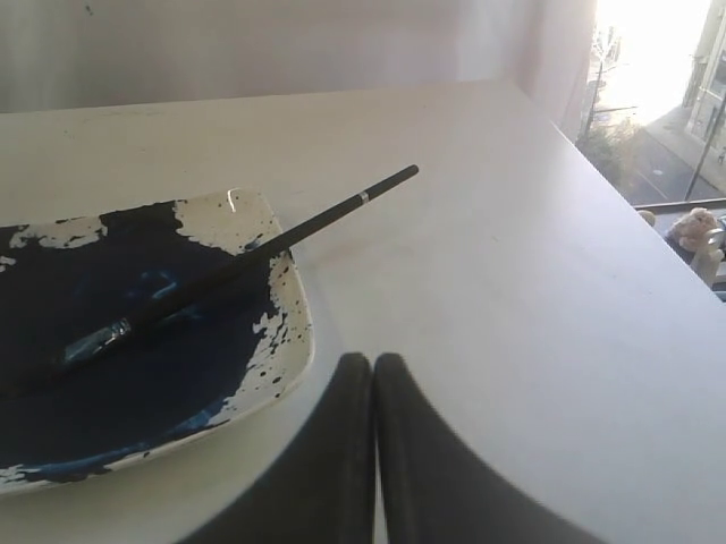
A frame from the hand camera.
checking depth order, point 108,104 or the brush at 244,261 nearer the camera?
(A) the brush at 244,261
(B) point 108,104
A
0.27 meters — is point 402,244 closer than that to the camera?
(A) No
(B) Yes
A
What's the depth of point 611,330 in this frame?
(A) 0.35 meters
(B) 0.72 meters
A
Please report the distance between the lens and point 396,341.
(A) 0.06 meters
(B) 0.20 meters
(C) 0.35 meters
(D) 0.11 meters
C
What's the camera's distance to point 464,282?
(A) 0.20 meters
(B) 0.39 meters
B
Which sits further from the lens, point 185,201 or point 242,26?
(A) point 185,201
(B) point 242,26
B
